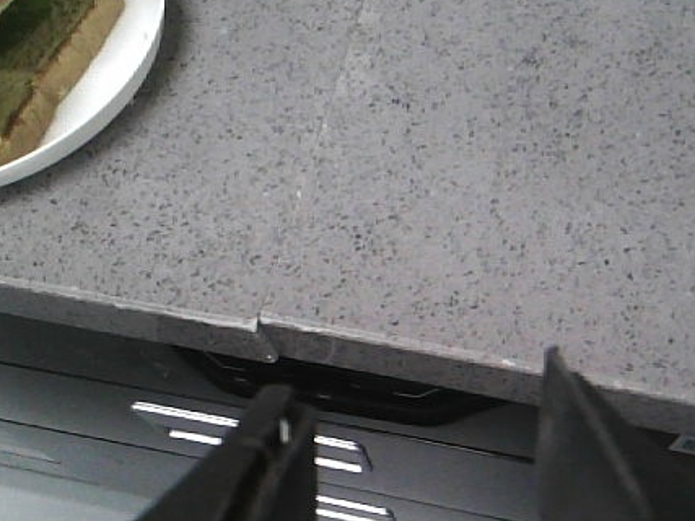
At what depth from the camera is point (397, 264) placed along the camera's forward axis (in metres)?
0.31

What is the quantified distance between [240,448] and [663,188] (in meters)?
0.26

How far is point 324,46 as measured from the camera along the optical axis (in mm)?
369

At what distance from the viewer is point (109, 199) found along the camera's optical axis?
344 millimetres

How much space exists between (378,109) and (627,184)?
0.11m

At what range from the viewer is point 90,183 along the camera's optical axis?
1.144 ft

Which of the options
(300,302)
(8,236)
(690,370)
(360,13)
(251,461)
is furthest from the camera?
(360,13)

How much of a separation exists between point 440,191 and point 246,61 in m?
0.12

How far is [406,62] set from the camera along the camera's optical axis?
0.36m

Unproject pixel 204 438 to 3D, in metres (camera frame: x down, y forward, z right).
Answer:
(0.128, 0.600, -0.103)

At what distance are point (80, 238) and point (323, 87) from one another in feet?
0.40

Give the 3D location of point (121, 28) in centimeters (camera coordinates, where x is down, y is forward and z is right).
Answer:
(-10.9, 38.1, -10.6)

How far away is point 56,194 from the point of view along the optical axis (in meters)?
0.35

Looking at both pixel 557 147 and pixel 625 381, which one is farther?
pixel 557 147

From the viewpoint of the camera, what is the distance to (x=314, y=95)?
35.7 centimetres

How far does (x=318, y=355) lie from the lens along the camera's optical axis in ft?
1.05

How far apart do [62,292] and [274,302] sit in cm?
8.4

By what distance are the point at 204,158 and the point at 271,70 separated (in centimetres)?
5.4

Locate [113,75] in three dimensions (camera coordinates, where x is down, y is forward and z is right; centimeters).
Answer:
(-8.3, 36.6, -10.5)

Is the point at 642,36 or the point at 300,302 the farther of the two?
the point at 642,36

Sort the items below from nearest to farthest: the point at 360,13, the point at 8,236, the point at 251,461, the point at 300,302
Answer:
1. the point at 251,461
2. the point at 300,302
3. the point at 8,236
4. the point at 360,13

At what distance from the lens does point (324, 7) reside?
380 mm

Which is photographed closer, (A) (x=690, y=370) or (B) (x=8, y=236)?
(A) (x=690, y=370)
